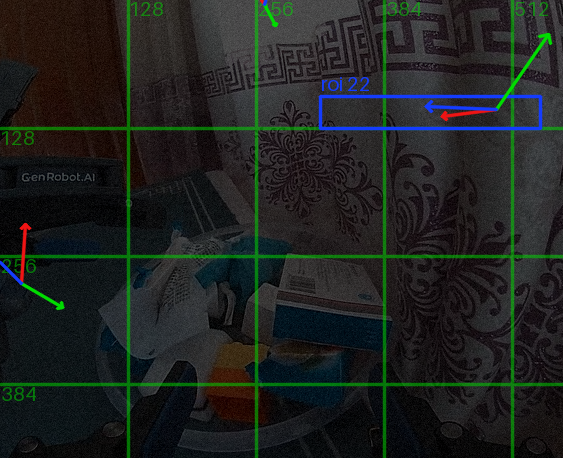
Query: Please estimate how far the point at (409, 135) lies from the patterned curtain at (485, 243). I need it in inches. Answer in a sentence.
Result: A straight line from the point at (409, 135) to the patterned curtain at (485, 243) would be 2.2 inches long.
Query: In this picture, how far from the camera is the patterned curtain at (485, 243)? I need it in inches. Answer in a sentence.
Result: The distance between the camera and the patterned curtain at (485, 243) comes out to 3.7 inches.
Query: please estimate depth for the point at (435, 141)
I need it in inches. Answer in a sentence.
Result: By my estimate, the point at (435, 141) is 4.6 inches from the camera.
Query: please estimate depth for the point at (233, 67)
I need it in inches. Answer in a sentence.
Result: The estimated depth of the point at (233, 67) from the camera is 12.7 inches.
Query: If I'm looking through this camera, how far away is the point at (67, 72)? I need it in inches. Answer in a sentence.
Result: From the viewpoint of this photo, the point at (67, 72) is 31.5 inches away.
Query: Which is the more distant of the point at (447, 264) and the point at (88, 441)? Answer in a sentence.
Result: Comparing how far the point at (447, 264) and the point at (88, 441) are from the camera, the farther is the point at (447, 264).
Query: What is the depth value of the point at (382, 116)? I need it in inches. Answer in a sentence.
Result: The point at (382, 116) sits 5.5 inches from the camera.
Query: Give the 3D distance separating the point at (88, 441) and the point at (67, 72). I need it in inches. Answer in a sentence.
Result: The estimated distance from the point at (67, 72) to the point at (88, 441) is 46.0 inches.
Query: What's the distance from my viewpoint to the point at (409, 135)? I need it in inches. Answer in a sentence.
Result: The camera is separated from the point at (409, 135) by 4.9 inches.
